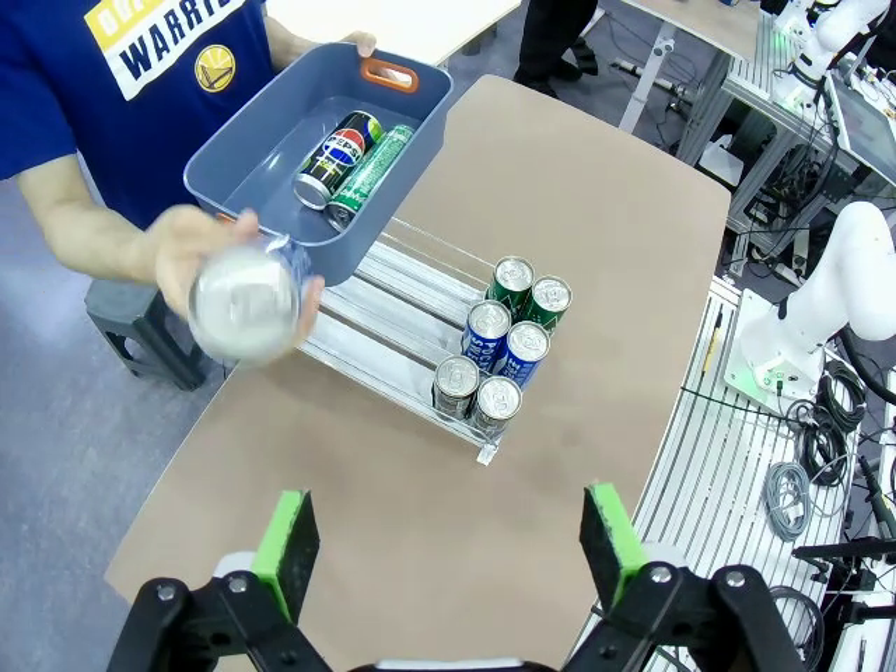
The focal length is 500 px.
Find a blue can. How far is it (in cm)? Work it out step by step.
Position in the image: (486, 328)
Endpoints: (466, 326), (502, 341)
Size in the image = √((502 − 466)² + (341 − 326)²) = 39 px
Real size ≈ 4.6 cm
Depth = focal length × real size ÷ size in the image = 500 × 4.6 ÷ 39 = 59.0 cm
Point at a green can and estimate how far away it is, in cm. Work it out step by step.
Position in the image: (552, 294)
Endpoints: (530, 293), (565, 311)
Size in the image = √((565 − 530)² + (311 − 293)²) = 39 px
Real size ≈ 4.9 cm
Depth = focal length × real size ÷ size in the image = 500 × 4.9 ÷ 39 = 62.8 cm
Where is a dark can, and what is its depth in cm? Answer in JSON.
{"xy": [353, 139], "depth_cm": 50.9}
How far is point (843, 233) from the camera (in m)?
0.630
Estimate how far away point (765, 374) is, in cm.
86.9
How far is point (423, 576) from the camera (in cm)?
59.8
